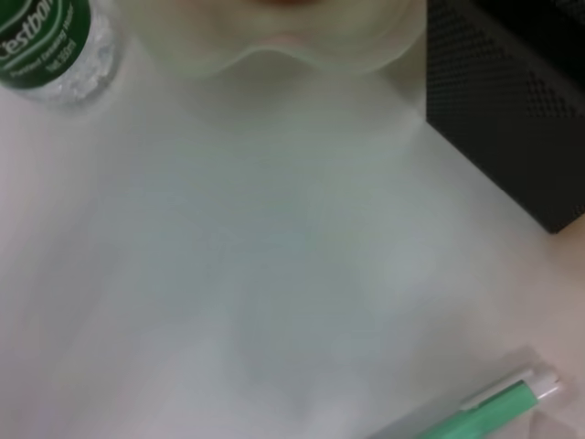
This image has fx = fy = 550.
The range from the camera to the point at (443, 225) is 9 inches.
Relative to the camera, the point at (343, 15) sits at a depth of 10 inches.
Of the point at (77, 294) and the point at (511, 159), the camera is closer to the point at (511, 159).
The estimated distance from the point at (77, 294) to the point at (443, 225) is 7 inches.
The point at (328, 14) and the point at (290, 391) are 7 inches apart.
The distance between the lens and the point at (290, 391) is 9 inches.
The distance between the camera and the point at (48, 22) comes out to 9 inches.
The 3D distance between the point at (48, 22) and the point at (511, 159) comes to 7 inches.
